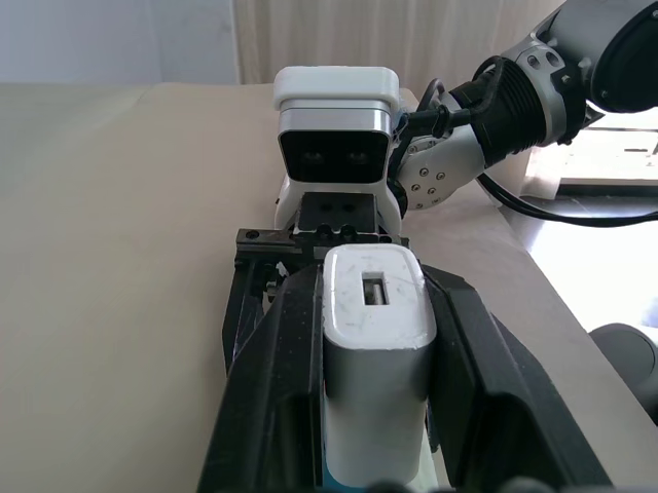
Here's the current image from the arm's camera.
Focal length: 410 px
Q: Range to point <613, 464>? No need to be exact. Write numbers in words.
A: one hundred fifty-seven millimetres
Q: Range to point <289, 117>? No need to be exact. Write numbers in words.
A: one hundred forty-seven millimetres
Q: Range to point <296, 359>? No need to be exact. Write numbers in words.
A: sixty-four millimetres
